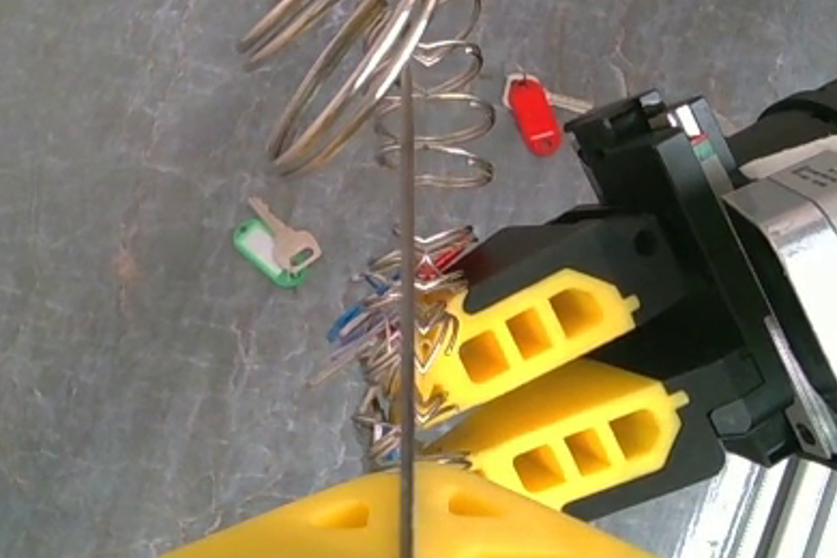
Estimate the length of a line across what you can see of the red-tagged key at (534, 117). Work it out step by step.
Real span ≈ 5.3 cm
Edges: (514, 76), (552, 152)
Apparent span = √((552 − 514)² + (152 − 76)²) = 85 px
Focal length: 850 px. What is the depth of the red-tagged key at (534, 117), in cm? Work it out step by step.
Distance from the camera = focal length × real span ÷ apparent span = 850 × 5.3 ÷ 85 = 53.0 cm
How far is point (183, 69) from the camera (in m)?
0.518
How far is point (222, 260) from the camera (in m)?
0.480
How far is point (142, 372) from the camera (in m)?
0.459
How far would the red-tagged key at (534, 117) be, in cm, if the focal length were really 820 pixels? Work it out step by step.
Distance from the camera = focal length × real span ÷ apparent span = 820 × 5.3 ÷ 85 = 51.1 cm
